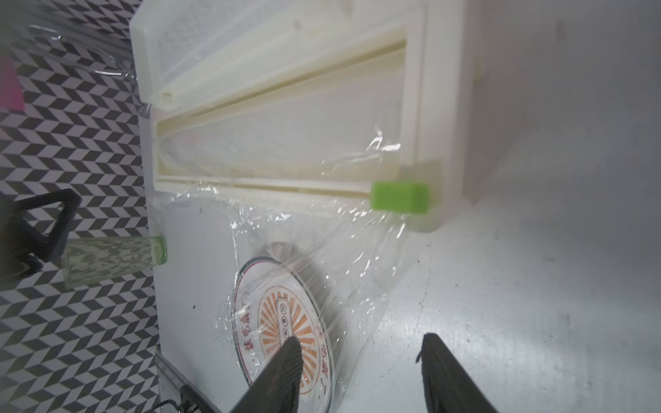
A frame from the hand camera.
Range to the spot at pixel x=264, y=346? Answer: 28.2 centimetres
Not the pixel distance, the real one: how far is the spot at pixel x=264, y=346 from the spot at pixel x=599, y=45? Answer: 35.7 centimetres
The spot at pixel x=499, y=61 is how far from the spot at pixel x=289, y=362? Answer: 17.8 centimetres
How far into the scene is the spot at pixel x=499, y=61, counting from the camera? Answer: 13.3 centimetres
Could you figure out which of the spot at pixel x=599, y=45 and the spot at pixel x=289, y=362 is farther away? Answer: The spot at pixel x=599, y=45
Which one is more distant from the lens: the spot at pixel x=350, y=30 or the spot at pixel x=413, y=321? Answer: The spot at pixel x=413, y=321
